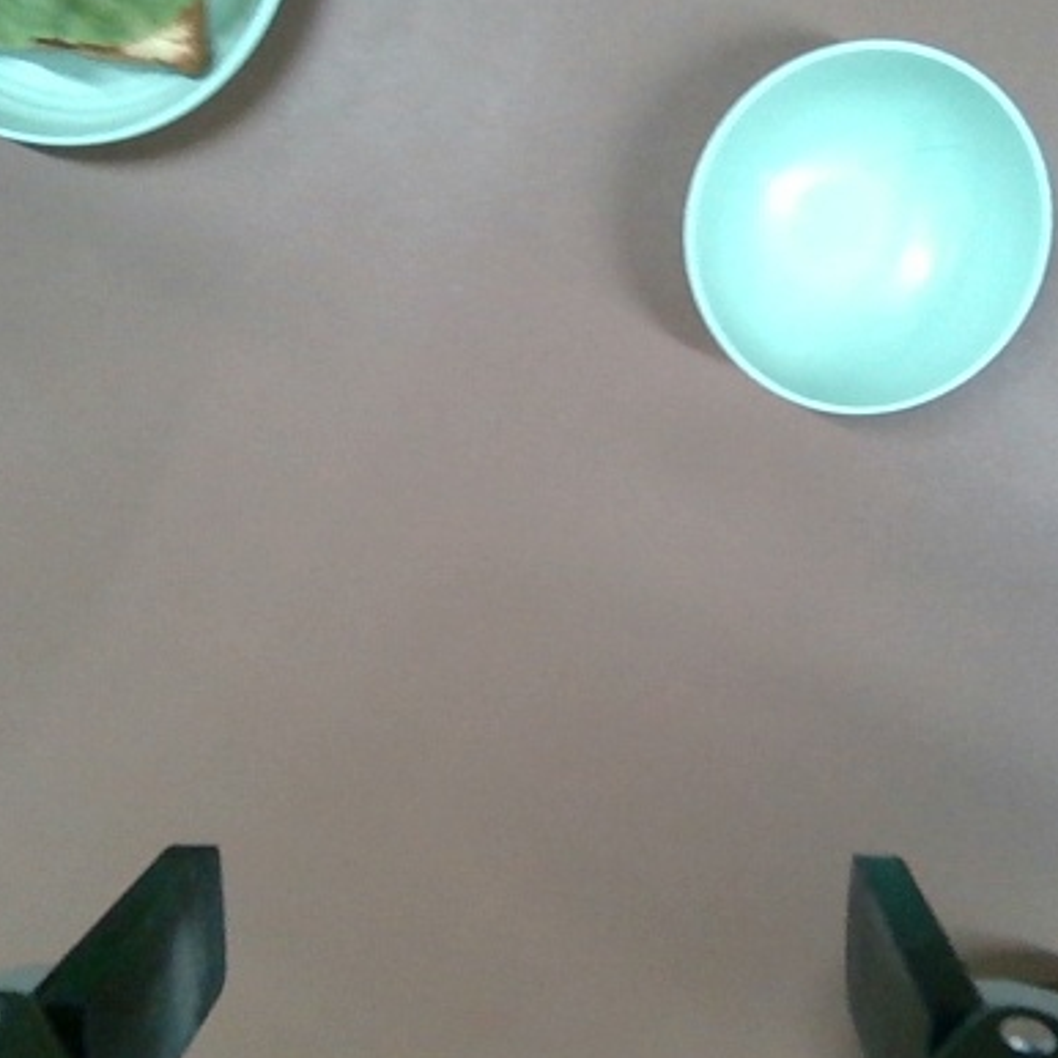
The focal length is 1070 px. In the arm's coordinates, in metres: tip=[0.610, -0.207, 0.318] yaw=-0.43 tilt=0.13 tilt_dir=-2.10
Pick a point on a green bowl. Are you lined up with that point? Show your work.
Green bowl: pixel (872, 190)
Spot straight below the gripper: (589, 493)
Offset right in the image ≈ 0.118 m
Offset up in the image ≈ 0.128 m
Image right, in the arm's axes = (cos(yaw), sin(yaw)) = (cos(-0.43), sin(-0.43)) = (0.909, -0.417)
Image up, in the arm's axes = (-sin(yaw), cos(yaw)) = (0.417, 0.909)
Move = offset right × image right + offset up × image up = 0.118 × (0.909, -0.417) + 0.128 × (0.417, 0.909) = (0.161, 0.067) m
Target = tip + move = (0.610, -0.207) + (0.161, 0.067) = (0.771, -0.140) m
Distance to move = √(0.161² + 0.067²) = 0.174 m
Lined up (within 0.02 m)? 0.174 ≥ 0.02, so no
